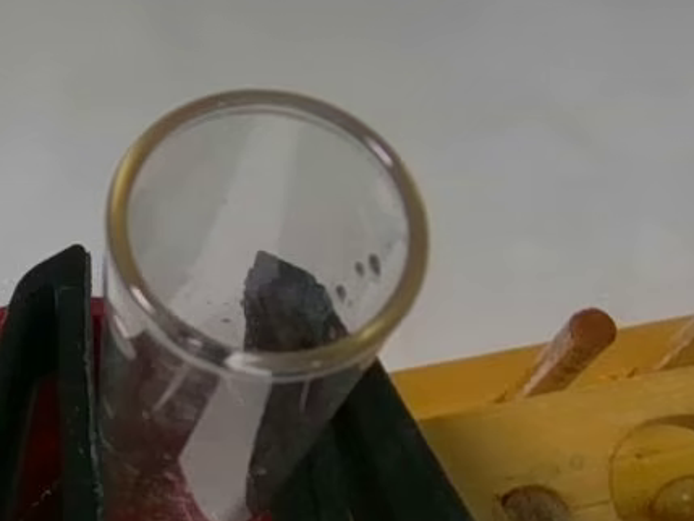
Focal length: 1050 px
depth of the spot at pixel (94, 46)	30.7 centimeters.
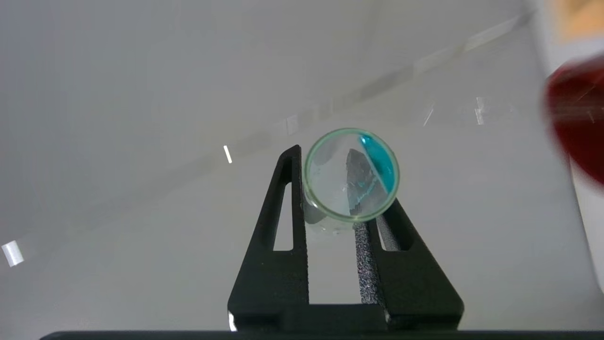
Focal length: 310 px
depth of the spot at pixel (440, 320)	6.6 centimeters.
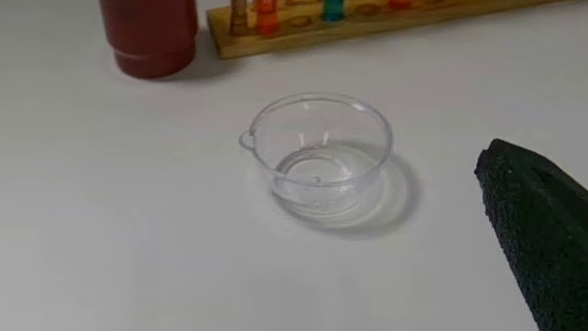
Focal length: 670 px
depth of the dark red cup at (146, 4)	49.7 centimeters.
